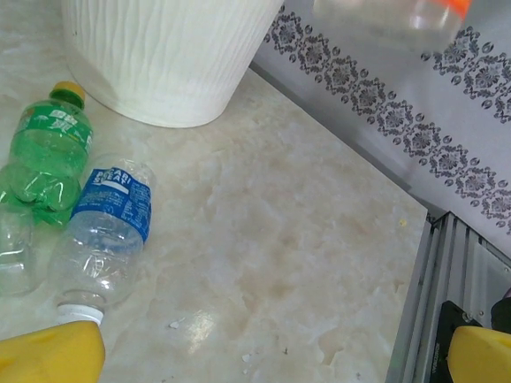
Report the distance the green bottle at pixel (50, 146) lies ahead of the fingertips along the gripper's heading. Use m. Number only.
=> 0.217
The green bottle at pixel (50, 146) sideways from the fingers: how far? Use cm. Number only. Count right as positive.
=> -19.1
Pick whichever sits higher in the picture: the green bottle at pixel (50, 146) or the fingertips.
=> the green bottle at pixel (50, 146)
